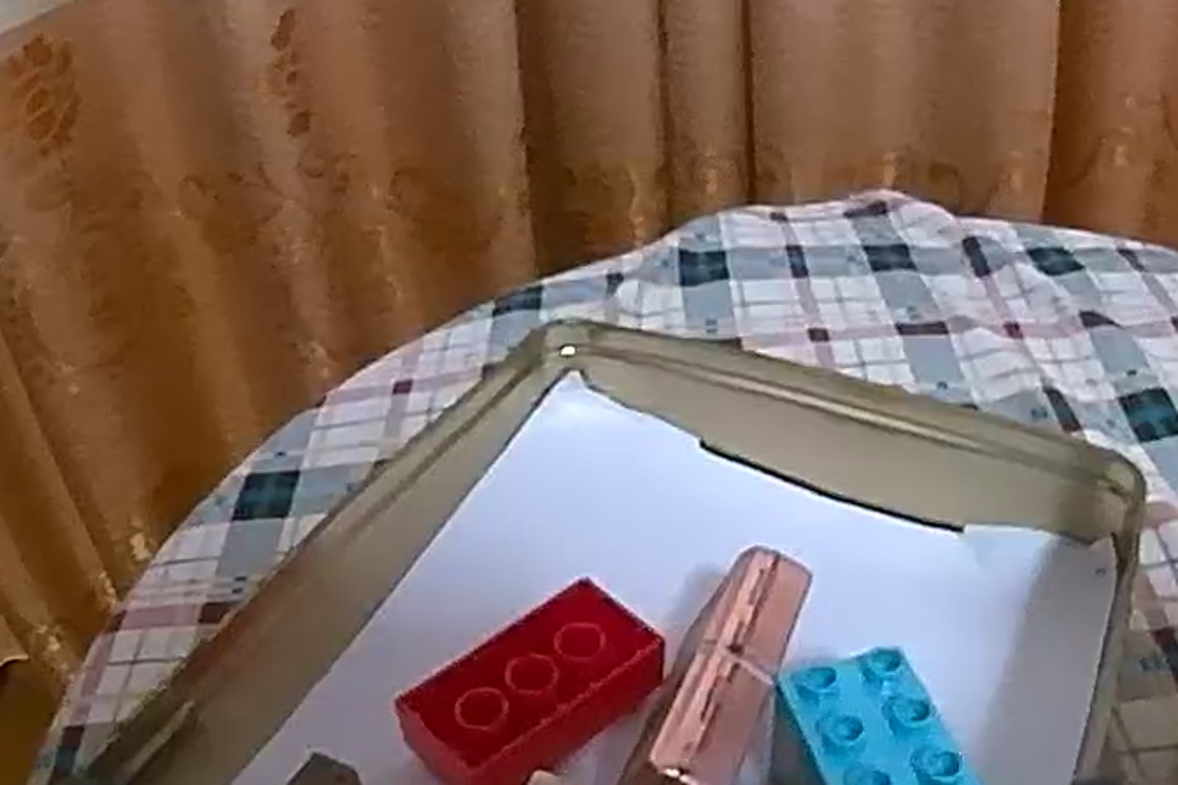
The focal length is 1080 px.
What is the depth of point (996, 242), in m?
0.443
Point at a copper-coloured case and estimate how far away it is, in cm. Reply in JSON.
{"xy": [719, 700], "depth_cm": 22.8}
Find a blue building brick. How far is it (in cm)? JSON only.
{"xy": [894, 752], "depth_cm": 21.7}
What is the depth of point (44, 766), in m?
0.276
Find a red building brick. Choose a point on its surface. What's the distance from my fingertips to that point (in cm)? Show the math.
Where the fingertips would meet: pixel (586, 765), depth ≈ 13.1 cm
Red building brick: pixel (530, 721), depth ≈ 25.9 cm
Forward = object depth − fingertip depth = 25.9 − 13.1 = 12.8 cm
Right of the fingertips ≈ -1.4 cm
Down from the fingertips ≈ 2.3 cm
Total distance = √(forward² + right² + down²) = √(12.8² + (-1.4)² + 2.3²) = 13.1 cm
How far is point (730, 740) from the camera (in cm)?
22.3
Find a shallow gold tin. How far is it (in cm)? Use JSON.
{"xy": [851, 419], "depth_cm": 32.1}
